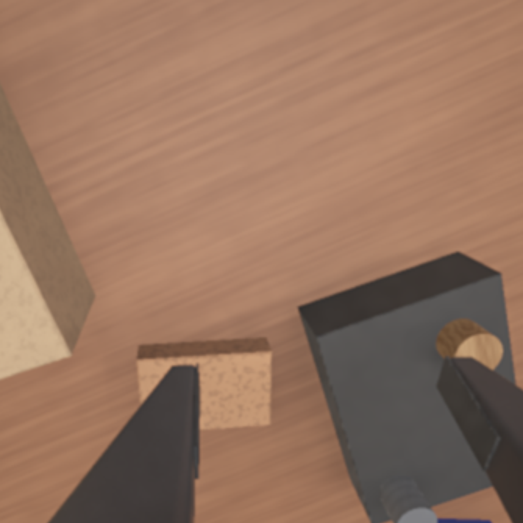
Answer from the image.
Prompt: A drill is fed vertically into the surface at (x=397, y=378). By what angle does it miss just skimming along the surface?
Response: Roughly 90°.

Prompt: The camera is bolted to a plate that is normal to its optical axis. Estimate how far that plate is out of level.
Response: Roughly 21°.

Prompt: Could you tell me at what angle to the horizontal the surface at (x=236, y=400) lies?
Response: Roughly 0°.

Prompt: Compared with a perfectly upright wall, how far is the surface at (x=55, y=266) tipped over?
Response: Roughly 0°.

